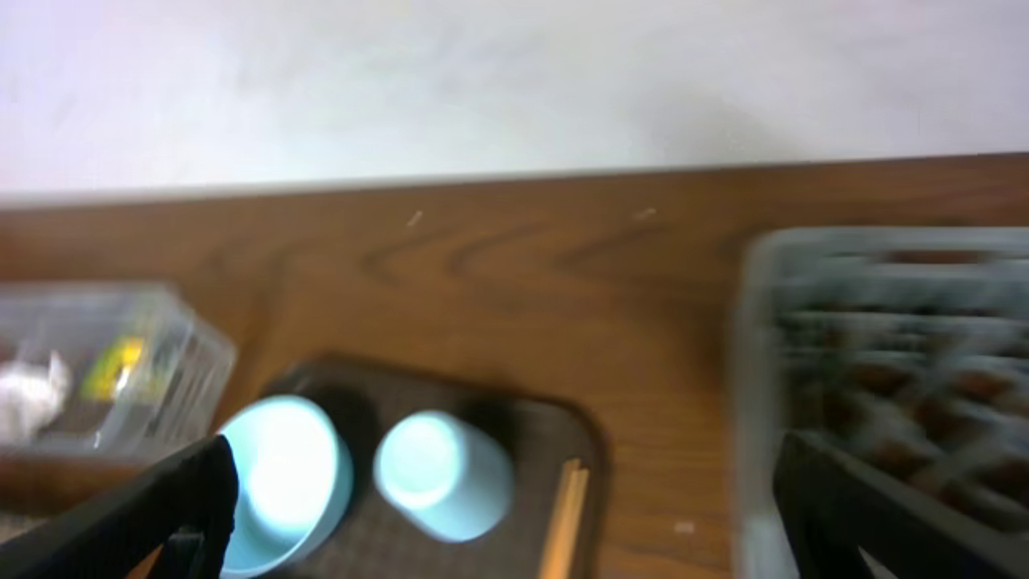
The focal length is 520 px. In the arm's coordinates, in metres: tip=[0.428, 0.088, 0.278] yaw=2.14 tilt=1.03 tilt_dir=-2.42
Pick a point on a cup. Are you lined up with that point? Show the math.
Cup: pixel (442, 472)
Spot straight below the gripper: below the image
Error right in the image ≈ -0.091 m
Error up in the image ≈ 0.054 m
Image right, in the arm's axes = (cos(yaw), sin(yaw)) = (cos(2.14), sin(2.14)) = (-0.539, 0.842)
Image up, in the arm's axes = (-sin(yaw), cos(yaw)) = (-0.842, -0.539)
Move = error right * image right + error up * image up = -0.091 * (-0.539, 0.842) + 0.054 * (-0.842, -0.539) = (0.004, -0.106) m
New position = tip + move = (0.428, 0.088) + (0.004, -0.106) = (0.432, -0.018) m
Distance to move = sqrt(0.004^2 + (-0.106)^2) = 0.106 m
Lined up (within 0.02 m)? 0.106 >= 0.02, so no
